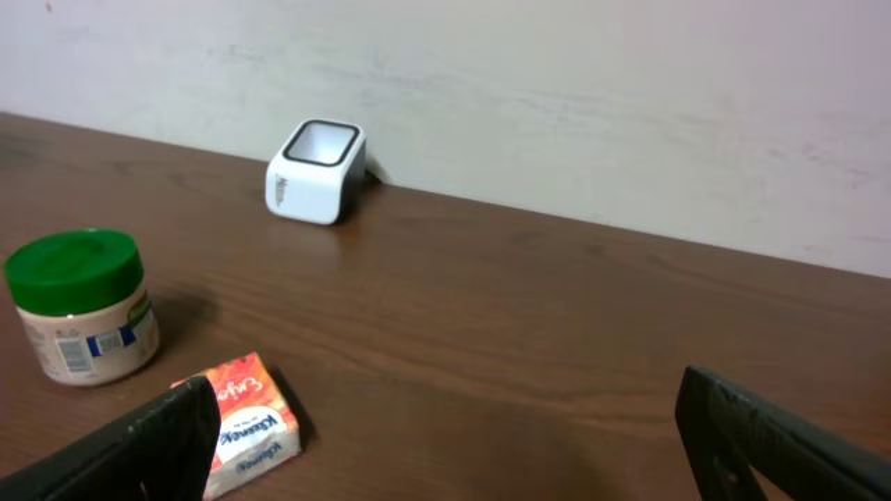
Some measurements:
The small jar located at [75, 270] lies ahead of the gripper tips, along the gripper axis, by 156 mm.
To bring the tool in line with the small jar located at [75, 270], nudge it left.
